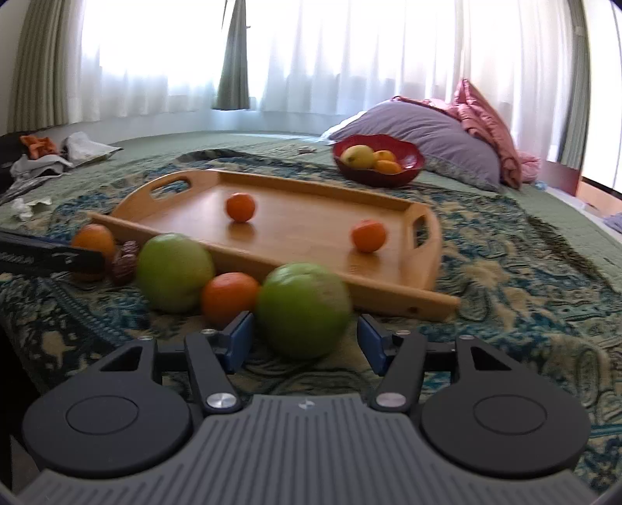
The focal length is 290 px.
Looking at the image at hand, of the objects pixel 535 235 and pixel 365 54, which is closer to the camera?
pixel 535 235

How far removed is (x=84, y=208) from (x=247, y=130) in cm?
169.0

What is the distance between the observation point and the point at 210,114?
1.71m

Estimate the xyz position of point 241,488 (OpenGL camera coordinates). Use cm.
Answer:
(-1.1, -3.8, -3.3)

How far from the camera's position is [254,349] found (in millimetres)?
163

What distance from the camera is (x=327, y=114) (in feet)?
5.44

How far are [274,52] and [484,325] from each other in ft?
6.36

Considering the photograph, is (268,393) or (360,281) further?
(360,281)

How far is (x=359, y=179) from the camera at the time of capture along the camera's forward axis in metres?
0.58

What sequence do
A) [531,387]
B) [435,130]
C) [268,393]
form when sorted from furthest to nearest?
1. [435,130]
2. [268,393]
3. [531,387]

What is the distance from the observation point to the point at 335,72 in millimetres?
1520

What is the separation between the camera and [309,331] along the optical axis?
132 millimetres

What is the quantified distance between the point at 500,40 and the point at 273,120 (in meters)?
1.56

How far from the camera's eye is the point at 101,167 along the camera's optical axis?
0.63 metres

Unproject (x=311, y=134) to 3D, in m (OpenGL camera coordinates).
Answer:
(0.021, 0.720, -1.742)

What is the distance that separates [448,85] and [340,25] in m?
0.74

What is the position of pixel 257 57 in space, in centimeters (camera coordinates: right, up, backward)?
(-33.5, 124.8, -158.6)

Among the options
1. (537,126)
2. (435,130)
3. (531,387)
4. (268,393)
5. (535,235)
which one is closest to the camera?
(531,387)

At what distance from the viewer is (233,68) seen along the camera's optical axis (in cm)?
152.1

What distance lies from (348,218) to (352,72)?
153.6cm

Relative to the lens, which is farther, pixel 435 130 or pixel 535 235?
pixel 435 130

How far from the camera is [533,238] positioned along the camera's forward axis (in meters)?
0.38

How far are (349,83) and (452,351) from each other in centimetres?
178.0
